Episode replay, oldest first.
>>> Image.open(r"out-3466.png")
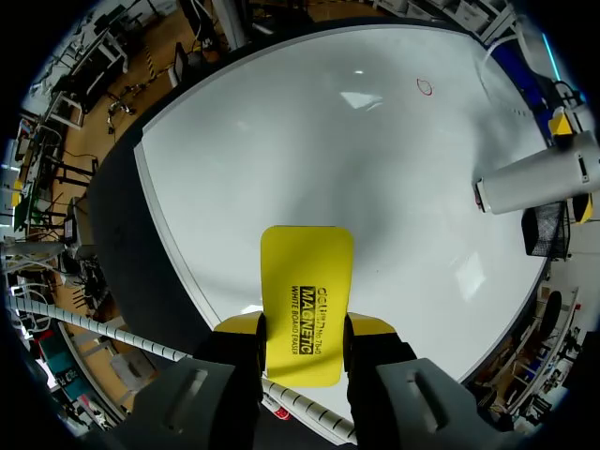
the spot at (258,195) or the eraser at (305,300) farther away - the spot at (258,195)
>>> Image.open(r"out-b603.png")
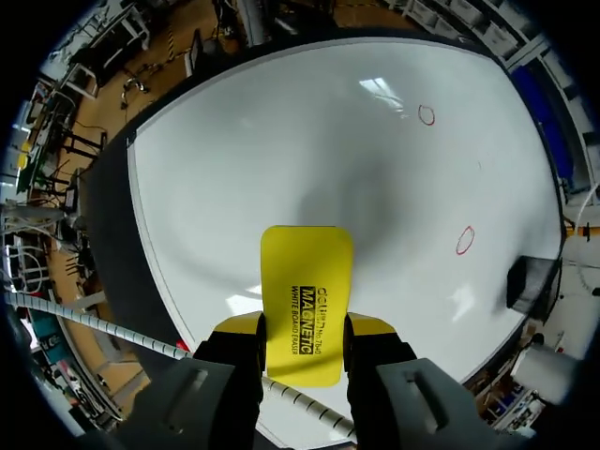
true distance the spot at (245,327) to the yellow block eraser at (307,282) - 0.04m
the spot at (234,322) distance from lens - 0.08m
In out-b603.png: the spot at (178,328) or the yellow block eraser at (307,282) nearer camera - the yellow block eraser at (307,282)
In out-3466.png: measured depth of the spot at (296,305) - 0.09m
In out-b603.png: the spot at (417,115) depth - 0.18m
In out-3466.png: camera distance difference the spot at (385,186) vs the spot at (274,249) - 0.08m
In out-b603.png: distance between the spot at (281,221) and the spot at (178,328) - 0.18m
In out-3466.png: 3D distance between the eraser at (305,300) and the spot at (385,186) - 0.14m
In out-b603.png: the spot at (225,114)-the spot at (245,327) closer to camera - the spot at (245,327)
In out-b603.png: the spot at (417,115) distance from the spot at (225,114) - 0.22m
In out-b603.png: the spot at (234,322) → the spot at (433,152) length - 0.25m
